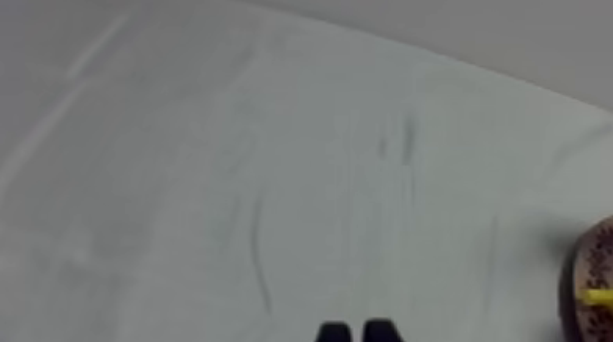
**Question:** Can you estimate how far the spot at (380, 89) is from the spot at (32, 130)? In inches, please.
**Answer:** 12.6 inches.

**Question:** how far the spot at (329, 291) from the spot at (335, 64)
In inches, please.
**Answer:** 11.3 inches.

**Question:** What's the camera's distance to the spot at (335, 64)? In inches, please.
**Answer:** 23.4 inches.

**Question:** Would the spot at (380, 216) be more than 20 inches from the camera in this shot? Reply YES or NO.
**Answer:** NO.

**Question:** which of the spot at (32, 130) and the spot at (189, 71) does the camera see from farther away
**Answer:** The spot at (189, 71).

